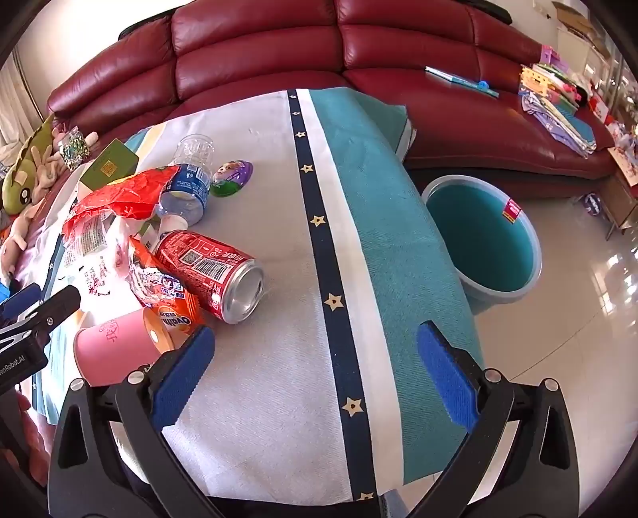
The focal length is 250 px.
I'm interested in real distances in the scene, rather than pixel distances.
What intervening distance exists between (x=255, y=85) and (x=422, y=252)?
819 millimetres

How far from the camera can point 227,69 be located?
0.713 m

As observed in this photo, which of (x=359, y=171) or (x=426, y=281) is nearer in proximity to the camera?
(x=426, y=281)

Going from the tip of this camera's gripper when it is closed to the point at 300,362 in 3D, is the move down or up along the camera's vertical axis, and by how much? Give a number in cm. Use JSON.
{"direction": "down", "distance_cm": 4.8}

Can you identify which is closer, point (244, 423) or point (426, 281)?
point (244, 423)

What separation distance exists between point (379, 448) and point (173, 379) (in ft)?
0.525

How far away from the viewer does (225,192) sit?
287 mm

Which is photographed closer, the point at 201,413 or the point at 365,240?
the point at 201,413

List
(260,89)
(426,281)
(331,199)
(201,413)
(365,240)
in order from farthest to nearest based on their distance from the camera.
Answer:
(260,89)
(331,199)
(365,240)
(426,281)
(201,413)

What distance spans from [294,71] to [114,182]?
2.825 ft

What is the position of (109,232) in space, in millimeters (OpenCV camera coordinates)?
(-207, -24, 182)

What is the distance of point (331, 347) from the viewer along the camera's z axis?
0.189 meters

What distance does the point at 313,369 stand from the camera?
180 millimetres

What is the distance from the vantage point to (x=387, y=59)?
0.741 meters

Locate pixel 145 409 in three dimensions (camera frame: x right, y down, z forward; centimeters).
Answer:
(-5.2, 4.7, 5.1)

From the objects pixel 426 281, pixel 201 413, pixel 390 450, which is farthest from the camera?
pixel 426 281

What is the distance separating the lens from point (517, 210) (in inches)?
12.54

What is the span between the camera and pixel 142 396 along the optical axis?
0.183 feet

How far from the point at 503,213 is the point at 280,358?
43.9 cm

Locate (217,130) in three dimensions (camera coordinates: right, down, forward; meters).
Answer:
(-0.186, -0.240, 0.394)

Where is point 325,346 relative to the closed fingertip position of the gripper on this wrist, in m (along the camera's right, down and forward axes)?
(0.007, 0.036, 0.060)

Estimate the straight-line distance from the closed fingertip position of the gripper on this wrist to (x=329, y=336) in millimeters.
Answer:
71

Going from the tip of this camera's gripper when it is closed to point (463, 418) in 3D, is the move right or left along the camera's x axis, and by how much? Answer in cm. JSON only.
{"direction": "right", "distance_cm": 5.0}

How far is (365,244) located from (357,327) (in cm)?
8.2

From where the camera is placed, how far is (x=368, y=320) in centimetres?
19.8

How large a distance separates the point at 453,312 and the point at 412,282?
0.049m

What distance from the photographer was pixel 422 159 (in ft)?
1.747
